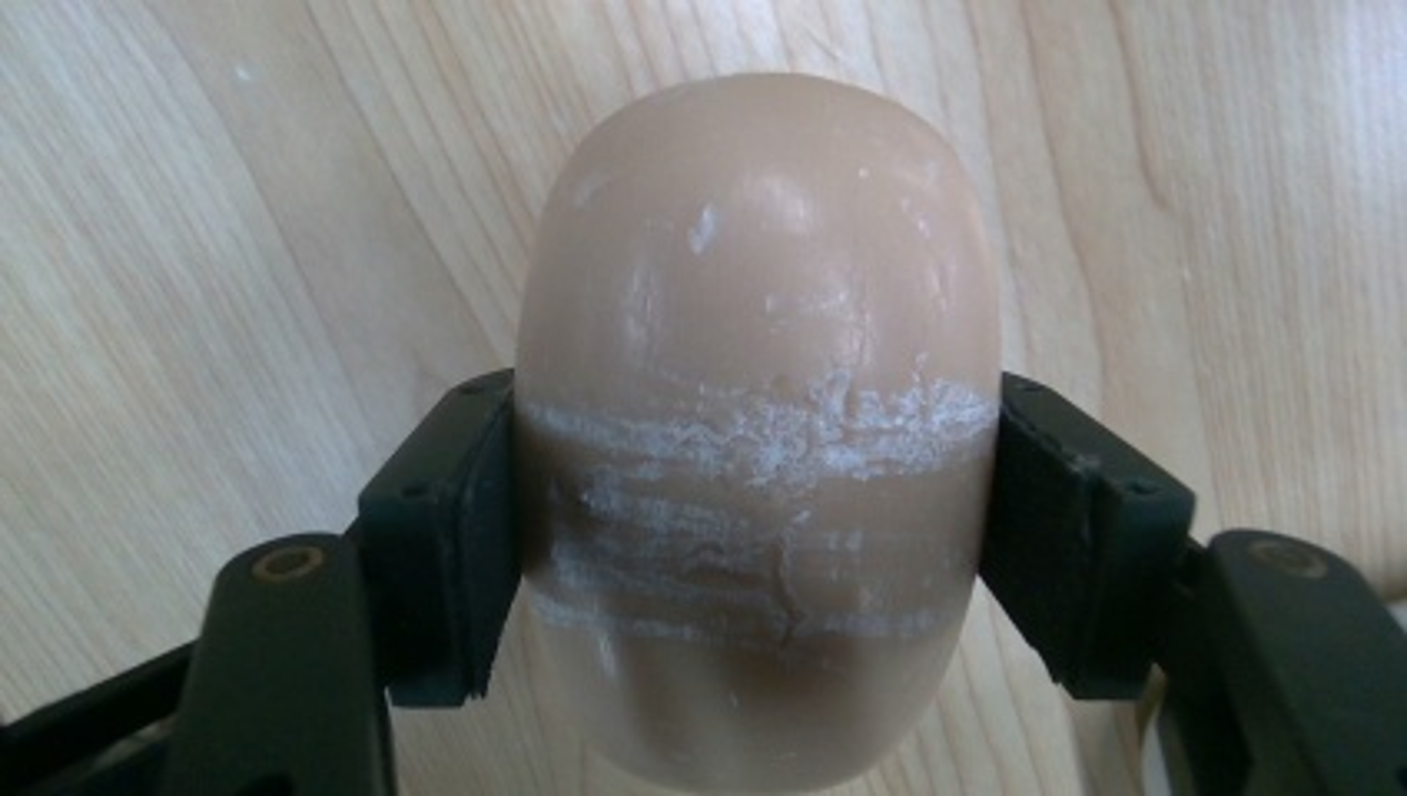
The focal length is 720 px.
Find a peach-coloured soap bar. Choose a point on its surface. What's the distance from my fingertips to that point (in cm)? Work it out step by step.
Where the fingertips would meet: pixel (759, 439), depth ≈ 11.2 cm
Peach-coloured soap bar: pixel (754, 402), depth ≈ 6.9 cm
Ahead = object depth - fingertip depth = 6.9 - 11.2 = -4.3 cm
Right of the fingertips ≈ -0.4 cm
Down from the fingertips ≈ -0.6 cm
Distance = √(ahead² + right² + down²) = √((-4.3)² + (-0.4)² + (-0.6)²) = 4.4 cm
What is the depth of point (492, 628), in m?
0.08
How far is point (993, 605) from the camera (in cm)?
14.3
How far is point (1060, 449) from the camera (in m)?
0.08
